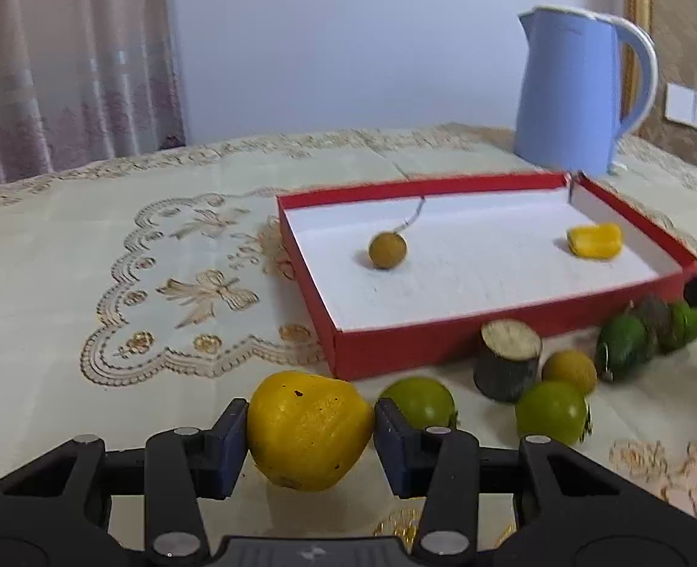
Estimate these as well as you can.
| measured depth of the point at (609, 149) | 56 cm |
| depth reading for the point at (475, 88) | 118 cm |
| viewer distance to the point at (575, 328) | 27 cm |
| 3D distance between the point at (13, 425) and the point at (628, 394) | 35 cm |
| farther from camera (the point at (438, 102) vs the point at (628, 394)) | the point at (438, 102) |
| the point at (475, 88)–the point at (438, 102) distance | 11 cm |
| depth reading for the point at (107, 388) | 23 cm |
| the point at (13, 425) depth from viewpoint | 19 cm |
